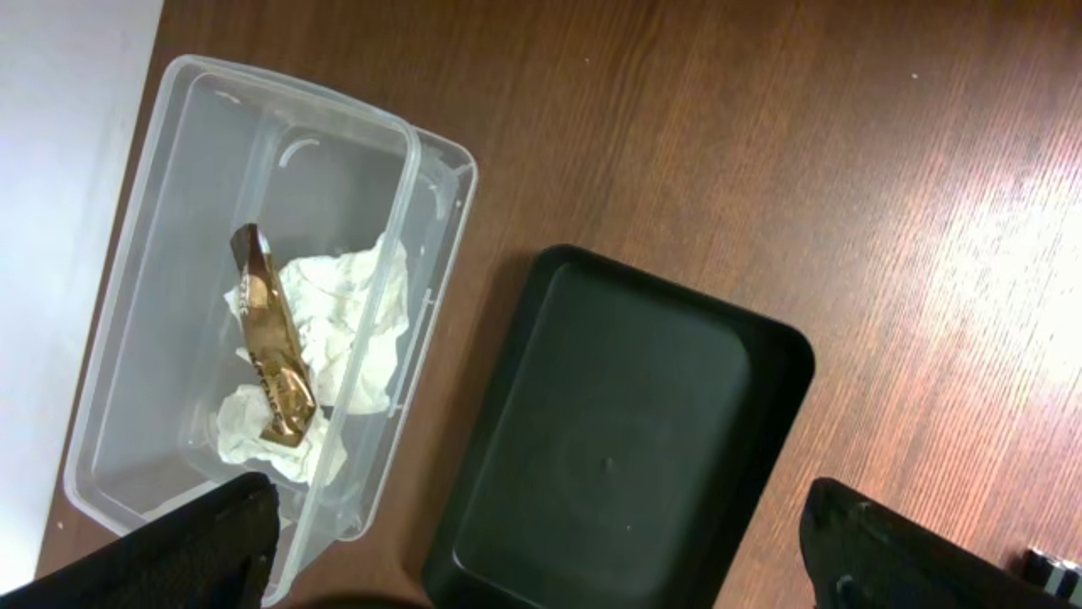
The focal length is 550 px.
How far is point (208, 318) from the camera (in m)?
0.456
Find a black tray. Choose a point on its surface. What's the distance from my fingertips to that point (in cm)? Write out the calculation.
Where the fingertips would meet: at (535, 504), depth ≈ 9.5 cm
Black tray: at (648, 388), depth ≈ 38.4 cm
Forward = object depth - fingertip depth = 38.4 - 9.5 = 28.9 cm
Right of the fingertips ≈ 7.9 cm
Down from the fingertips ≈ 2.5 cm
Total distance = sqrt(forward^2 + right^2 + down^2) = sqrt(28.9^2 + 7.9^2 + 2.5^2) = 30.1 cm
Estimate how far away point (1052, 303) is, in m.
0.332
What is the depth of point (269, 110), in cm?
41.4
